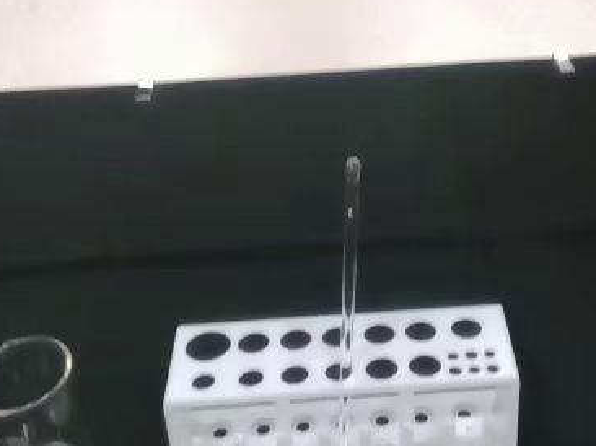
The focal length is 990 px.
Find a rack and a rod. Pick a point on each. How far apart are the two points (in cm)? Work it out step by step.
Rack: pixel (272, 358), depth ~ 66.2 cm
Rod: pixel (349, 288), depth ~ 62.5 cm
Difference across the image ~ 7.4 cm
Depth difference = 66.2 - 62.5 = 3.7 cm
Total distance = sqrt(difference across the image**2 + depth difference**2) = sqrt(7.4**2 + 3.7**2) = 8.3 cm
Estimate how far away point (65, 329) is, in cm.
81.7
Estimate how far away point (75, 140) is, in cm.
106.6
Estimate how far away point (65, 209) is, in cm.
95.8
